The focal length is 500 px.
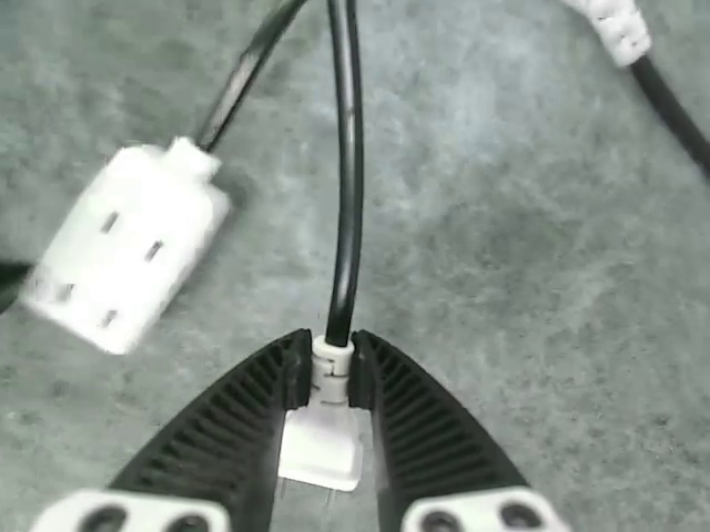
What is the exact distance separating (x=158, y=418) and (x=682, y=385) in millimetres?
165

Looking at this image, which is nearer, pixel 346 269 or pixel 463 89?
pixel 346 269

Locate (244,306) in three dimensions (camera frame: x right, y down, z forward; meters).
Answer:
(-0.032, 0.014, 0.152)

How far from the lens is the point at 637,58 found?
5.46 inches

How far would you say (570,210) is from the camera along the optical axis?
14.8 cm

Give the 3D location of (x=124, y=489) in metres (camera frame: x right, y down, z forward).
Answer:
(-0.034, 0.035, 0.076)

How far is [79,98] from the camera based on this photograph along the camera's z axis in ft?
0.469

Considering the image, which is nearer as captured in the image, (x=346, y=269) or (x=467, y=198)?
(x=346, y=269)

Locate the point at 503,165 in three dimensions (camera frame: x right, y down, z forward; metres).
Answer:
(0.044, -0.027, 0.145)

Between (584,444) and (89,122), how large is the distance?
0.591 feet

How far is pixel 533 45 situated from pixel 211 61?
0.292ft

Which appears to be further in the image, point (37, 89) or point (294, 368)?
point (37, 89)

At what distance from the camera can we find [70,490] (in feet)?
0.523

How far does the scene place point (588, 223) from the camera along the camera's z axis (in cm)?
14.8

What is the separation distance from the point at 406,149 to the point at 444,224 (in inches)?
0.97

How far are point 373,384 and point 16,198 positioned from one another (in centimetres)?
11.6

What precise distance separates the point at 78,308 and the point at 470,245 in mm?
109

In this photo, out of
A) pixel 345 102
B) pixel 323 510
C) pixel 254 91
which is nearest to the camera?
pixel 345 102

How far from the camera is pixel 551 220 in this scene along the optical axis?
0.486ft

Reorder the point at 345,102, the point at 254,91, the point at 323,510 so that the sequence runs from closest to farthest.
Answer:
1. the point at 345,102
2. the point at 254,91
3. the point at 323,510

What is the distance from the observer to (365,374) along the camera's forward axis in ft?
0.380

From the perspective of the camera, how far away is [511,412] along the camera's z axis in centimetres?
16.0

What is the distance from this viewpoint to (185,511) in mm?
72
